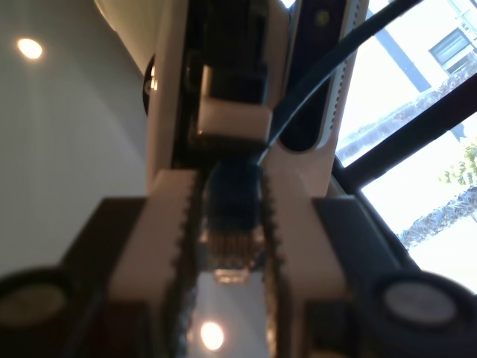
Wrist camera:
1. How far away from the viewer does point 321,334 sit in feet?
From the lens, point 321,334 is about 0.2 feet away.
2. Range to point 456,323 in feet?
Along the camera's viewing axis, point 456,323 is 0.2 feet out.
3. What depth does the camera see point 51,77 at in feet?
Looking through the camera, point 51,77 is about 7.6 feet away.
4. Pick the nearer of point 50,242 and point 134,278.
Of point 50,242 and point 134,278, the camera is closer to point 134,278.
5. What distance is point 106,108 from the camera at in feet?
By my estimate, point 106,108 is 8.2 feet from the camera.
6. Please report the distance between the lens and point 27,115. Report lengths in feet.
By my estimate, point 27,115 is 7.2 feet from the camera.
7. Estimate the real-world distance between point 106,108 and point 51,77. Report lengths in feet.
The distance of point 106,108 from point 51,77 is about 1.1 feet.
